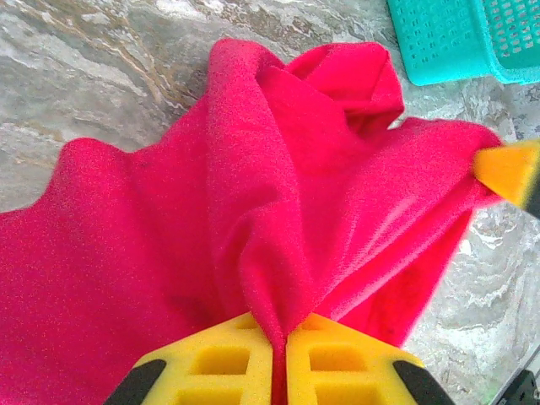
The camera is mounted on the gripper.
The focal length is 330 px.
Question: distance from camera to the point at (380, 40)?
A. 37.8 centimetres
B. 19.8 centimetres
Answer: A.

Question: distance from camera to the point at (397, 25)?
A. 38.1 centimetres
B. 78.2 centimetres
Answer: A.

Question: distance from camera to the point at (251, 336)?
A. 13.5 centimetres
B. 7.4 centimetres
Answer: B.

Question: distance from camera to the point at (88, 264)?
A. 3.8 centimetres
B. 8.2 centimetres
C. 17.8 centimetres
D. 1.8 centimetres
Answer: C.

